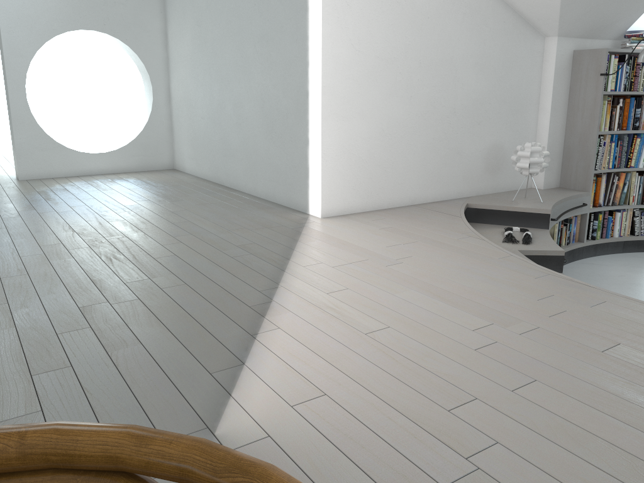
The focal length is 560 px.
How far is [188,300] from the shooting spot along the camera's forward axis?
2632 mm

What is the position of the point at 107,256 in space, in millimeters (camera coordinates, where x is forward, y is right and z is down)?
(3325, -1281, 188)

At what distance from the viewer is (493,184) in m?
5.40

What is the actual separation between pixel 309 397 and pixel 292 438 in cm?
22

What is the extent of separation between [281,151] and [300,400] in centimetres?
319

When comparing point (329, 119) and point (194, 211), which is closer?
point (329, 119)

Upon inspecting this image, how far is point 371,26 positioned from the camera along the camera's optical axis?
4.25 meters

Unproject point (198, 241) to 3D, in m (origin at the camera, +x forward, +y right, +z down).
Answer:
(3.65, -0.81, 0.11)

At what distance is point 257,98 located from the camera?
4.96 metres

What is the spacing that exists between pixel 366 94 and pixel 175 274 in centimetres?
219

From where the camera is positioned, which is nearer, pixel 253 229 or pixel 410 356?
pixel 410 356

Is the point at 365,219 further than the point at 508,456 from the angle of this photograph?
Yes

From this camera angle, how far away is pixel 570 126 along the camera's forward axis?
5.60 meters

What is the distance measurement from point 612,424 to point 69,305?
223 cm

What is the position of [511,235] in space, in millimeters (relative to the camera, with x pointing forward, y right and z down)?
(4411, 1500, 85)

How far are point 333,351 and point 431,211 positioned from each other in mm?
2682

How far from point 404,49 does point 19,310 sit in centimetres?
334

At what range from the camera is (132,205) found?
4.78m

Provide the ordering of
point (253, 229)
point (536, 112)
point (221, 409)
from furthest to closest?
point (536, 112), point (253, 229), point (221, 409)

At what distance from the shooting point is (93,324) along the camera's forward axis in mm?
2359

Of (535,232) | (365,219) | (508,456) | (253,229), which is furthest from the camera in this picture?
(535,232)

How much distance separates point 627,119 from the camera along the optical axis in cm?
557

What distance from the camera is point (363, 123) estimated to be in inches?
173
